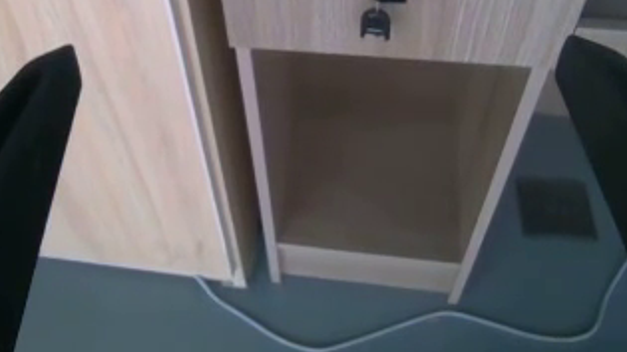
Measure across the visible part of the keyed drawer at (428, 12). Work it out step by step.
Physical span ≈ 28.0 cm
Edges: (223, 3), (575, 20)
Apparent span = √((575 − 223)² + (20 − 3)²) = 352 px
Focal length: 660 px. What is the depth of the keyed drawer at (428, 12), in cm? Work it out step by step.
Distance from the camera = focal length × physical span / apparent span = 660 × 28.0 / 352 = 52.5 cm
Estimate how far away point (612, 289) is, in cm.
96.4
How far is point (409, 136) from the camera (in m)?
1.011
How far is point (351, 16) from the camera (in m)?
0.543
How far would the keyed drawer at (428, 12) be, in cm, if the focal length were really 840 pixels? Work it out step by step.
Distance from the camera = focal length × physical span / apparent span = 840 × 28.0 / 352 = 66.8 cm
